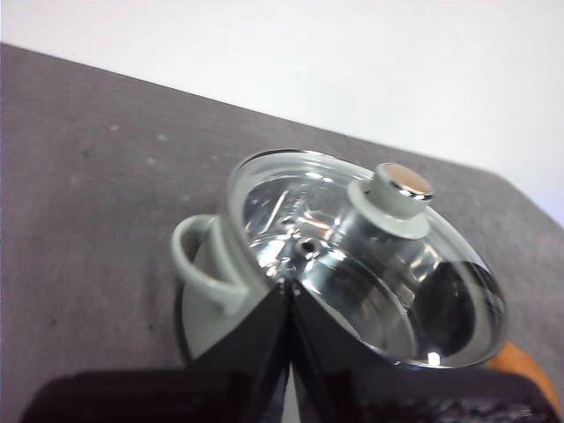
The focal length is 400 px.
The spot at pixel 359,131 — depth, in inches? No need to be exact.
36 in
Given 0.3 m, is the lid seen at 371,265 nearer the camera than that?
No
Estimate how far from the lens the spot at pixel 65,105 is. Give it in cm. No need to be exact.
56 cm
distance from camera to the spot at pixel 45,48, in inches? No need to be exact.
25 in
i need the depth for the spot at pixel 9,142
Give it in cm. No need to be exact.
45 cm
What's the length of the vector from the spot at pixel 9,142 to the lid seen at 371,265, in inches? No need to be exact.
17 in
